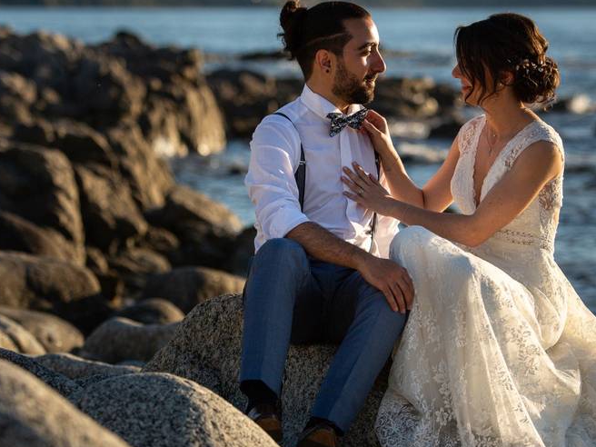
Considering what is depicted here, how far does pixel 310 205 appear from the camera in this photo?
585 cm

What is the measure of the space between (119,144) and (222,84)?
21.2 m

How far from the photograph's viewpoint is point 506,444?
16.4ft

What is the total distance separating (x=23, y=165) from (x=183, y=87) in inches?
729

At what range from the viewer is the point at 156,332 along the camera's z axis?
30.5 ft

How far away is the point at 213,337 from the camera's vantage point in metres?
5.69

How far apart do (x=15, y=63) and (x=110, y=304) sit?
2565 cm

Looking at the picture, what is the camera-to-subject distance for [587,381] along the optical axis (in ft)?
18.1

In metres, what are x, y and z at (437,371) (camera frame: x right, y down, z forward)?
(0.60, 0.64, 5.13)

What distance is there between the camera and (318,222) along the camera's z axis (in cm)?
584

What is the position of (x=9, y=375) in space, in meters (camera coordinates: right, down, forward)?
(-0.71, 0.37, 2.91)

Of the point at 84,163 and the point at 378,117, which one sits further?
the point at 84,163

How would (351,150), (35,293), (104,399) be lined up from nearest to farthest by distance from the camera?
(104,399) < (351,150) < (35,293)

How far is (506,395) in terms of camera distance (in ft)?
16.5

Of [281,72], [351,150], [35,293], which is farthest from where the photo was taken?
[281,72]

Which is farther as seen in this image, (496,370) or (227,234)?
(227,234)

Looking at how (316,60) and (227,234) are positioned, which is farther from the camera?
(227,234)

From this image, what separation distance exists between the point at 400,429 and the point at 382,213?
108 cm

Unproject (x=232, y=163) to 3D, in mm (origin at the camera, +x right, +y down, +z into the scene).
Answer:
(-1590, -1436, 28652)

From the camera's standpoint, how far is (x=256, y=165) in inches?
224

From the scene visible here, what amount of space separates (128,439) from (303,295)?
5.16 ft

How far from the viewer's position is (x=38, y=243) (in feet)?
45.5

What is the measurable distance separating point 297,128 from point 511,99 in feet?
3.45
